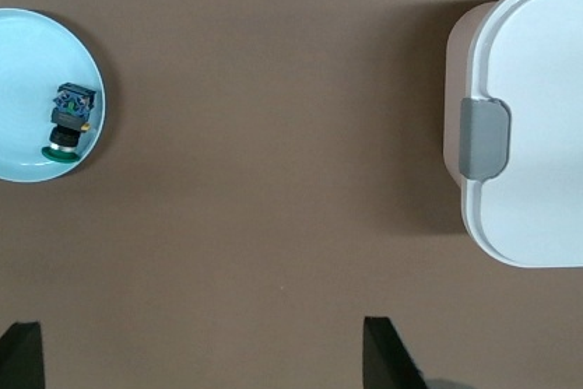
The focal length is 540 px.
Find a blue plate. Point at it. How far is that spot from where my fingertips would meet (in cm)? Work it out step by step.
Where the fingertips would meet: pixel (206, 328), depth ≈ 16.4 cm
Blue plate: pixel (2, 62), depth ≈ 57.1 cm
Ahead = object depth - fingertip depth = 57.1 - 16.4 = 40.7 cm
Right of the fingertips ≈ -24.2 cm
Down from the fingertips ≈ -12.7 cm
Straight-line distance = √(ahead² + right² + down²) = √(40.7² + (-24.2)² + (-12.7)²) = 49.0 cm
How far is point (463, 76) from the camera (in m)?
0.43
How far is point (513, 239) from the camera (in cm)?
44.0
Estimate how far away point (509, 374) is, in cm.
65.1
